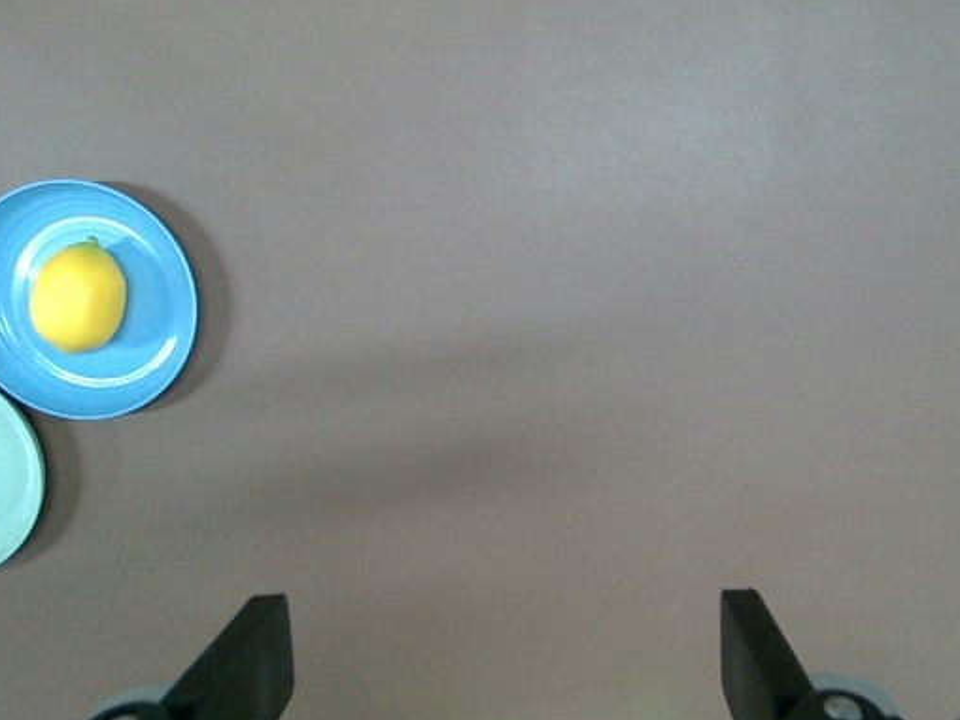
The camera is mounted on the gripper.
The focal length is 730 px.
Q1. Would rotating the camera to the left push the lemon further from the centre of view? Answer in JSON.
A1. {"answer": "no"}

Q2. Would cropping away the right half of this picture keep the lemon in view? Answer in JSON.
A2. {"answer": "yes"}

